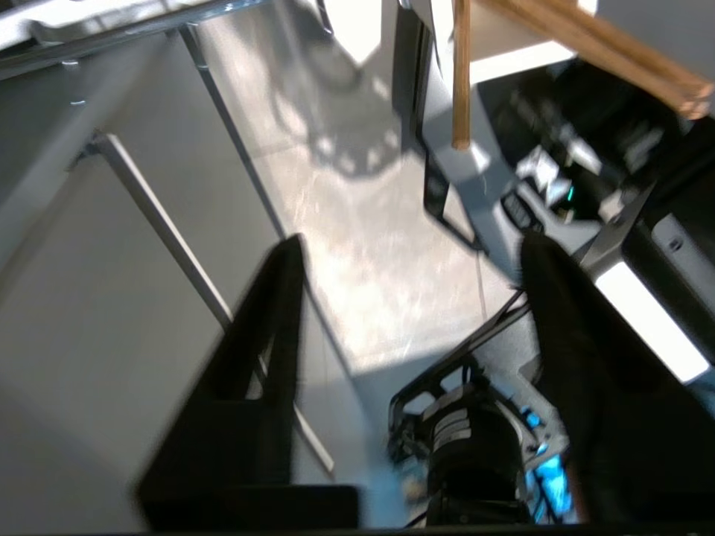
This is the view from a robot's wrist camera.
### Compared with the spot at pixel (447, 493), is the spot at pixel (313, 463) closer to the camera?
No

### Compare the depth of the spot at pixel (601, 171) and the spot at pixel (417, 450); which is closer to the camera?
spot at pixel (417, 450)

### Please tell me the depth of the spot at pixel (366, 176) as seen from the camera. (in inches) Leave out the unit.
39

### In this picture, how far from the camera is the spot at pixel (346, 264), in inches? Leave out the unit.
45

